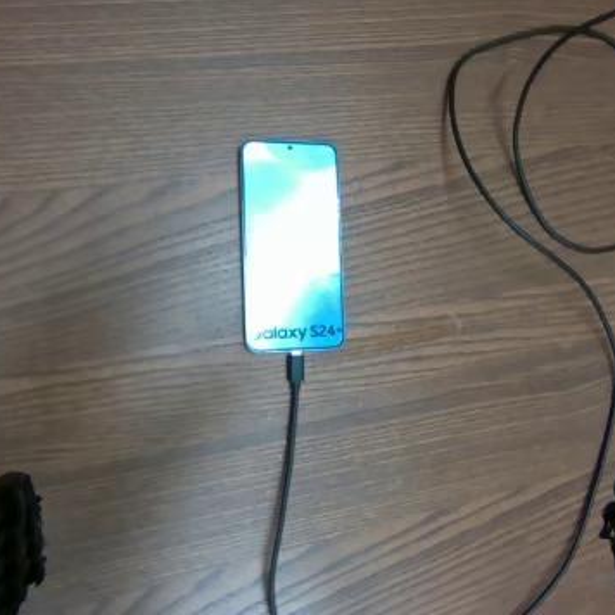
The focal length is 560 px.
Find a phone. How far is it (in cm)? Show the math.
Pixel: (287, 168)
Edges: (289, 143), (295, 350)
Size in pixels = √((295 - 289)² + (350 - 143)²) = 207 px
Actual size ≈ 15.6 cm
Distance = focal length · actual size / size in pixels = 560 · 15.6 / 207 = 42.2 cm
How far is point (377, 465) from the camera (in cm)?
44.0
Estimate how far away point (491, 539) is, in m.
0.462
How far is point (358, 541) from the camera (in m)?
0.433
